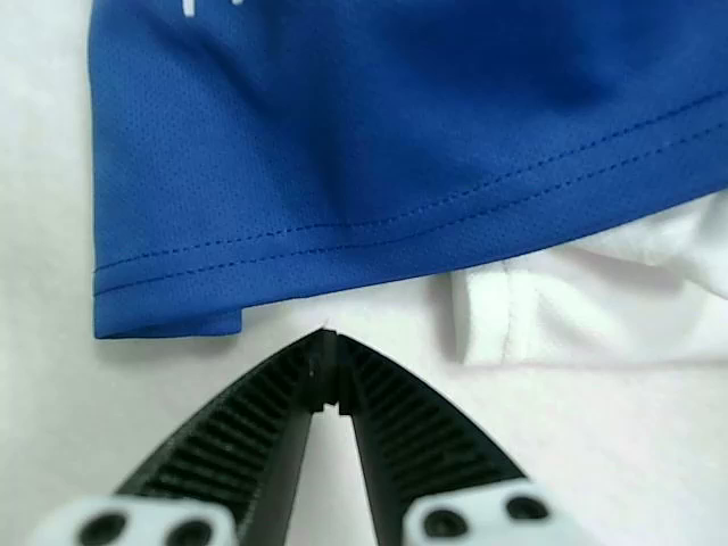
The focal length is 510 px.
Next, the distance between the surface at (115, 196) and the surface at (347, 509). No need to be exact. about 0.11 metres
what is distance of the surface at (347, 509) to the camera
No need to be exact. about 0.13 metres
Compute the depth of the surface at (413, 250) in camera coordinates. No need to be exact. about 0.14 metres
